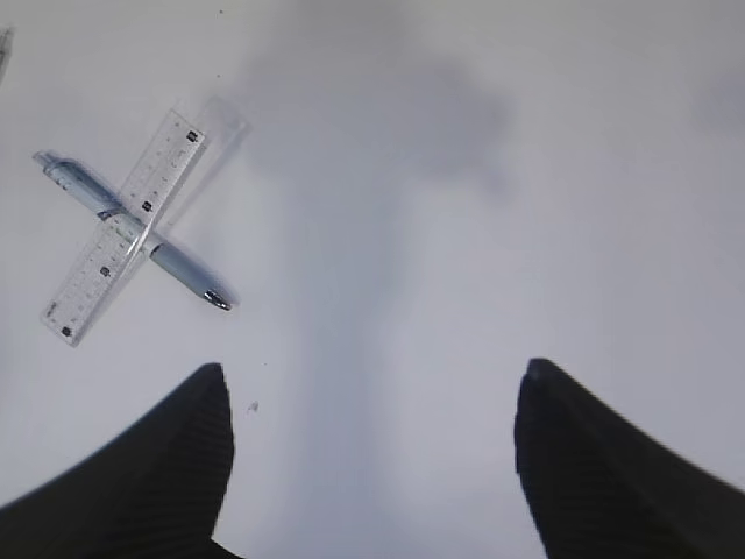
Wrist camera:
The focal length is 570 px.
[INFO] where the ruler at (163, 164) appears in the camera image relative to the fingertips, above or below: above
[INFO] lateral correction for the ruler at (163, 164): left
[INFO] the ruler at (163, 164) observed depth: 32cm
